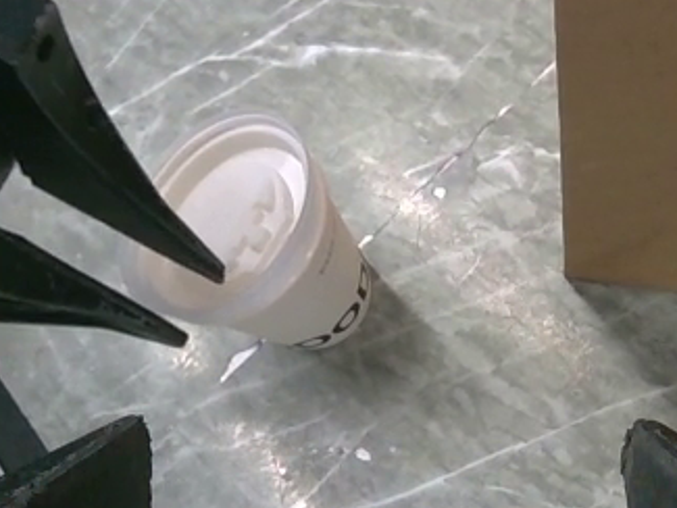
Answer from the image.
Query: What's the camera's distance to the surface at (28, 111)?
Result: The camera is 241 mm from the surface at (28, 111).
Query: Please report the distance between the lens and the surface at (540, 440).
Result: It's roughly 377 mm from the lens.
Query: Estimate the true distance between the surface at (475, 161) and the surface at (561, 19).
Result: My estimate is 236 mm.
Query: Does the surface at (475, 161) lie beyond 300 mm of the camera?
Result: Yes
